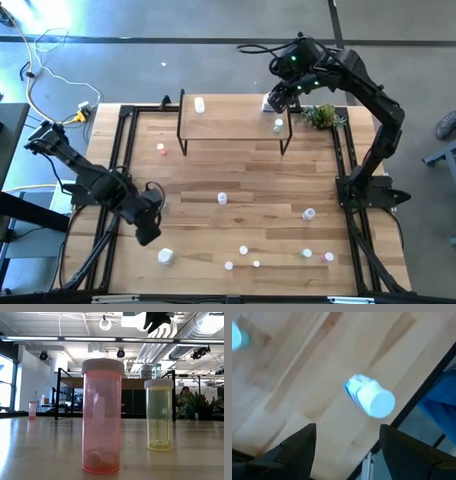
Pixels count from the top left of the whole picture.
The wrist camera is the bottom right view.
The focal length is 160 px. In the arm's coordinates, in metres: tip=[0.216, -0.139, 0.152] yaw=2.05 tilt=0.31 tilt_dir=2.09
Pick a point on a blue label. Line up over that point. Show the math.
Blue label: at (355, 385)
Where the gripper would land: (310, 382)
Offset right in the picture ≈ 0.062 m
Offset up in the picture ≈ -0.002 m
Picture right, in the arm's axes = (cos(yaw), sin(yaw)) = (cos(2.05), sin(2.05)) = (-0.461, 0.887)
Picture up, in the arm's axes = (-sin(yaw), cos(yaw)) = (-0.887, -0.461)
Move = offset right · picture right + offset up · picture up = 0.062 · (-0.461, 0.887) + (-0.002) · (-0.887, -0.461) = (-0.027, 0.056) m
New position = tip + move = (0.216, -0.139) + (-0.027, 0.056) = (0.189, -0.083) m
Length of the move = √((-0.027)² + 0.056²) = 0.062 m
Lined up to begin with (within 0.02 m)? 0.062 ≥ 0.02, so no
